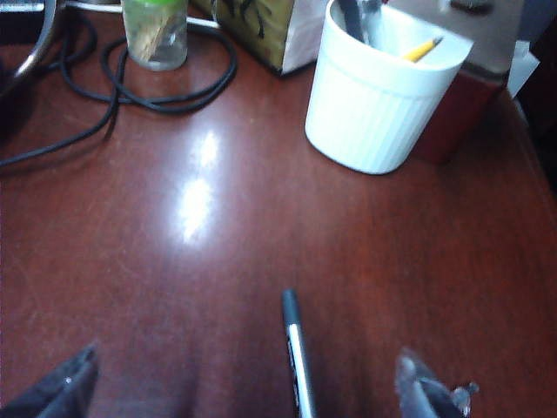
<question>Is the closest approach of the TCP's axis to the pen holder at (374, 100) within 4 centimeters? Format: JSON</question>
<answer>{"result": false}</answer>
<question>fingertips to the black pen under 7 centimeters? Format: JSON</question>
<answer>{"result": false}</answer>
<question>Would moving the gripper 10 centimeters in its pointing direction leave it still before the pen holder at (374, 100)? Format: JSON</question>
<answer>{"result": true}</answer>
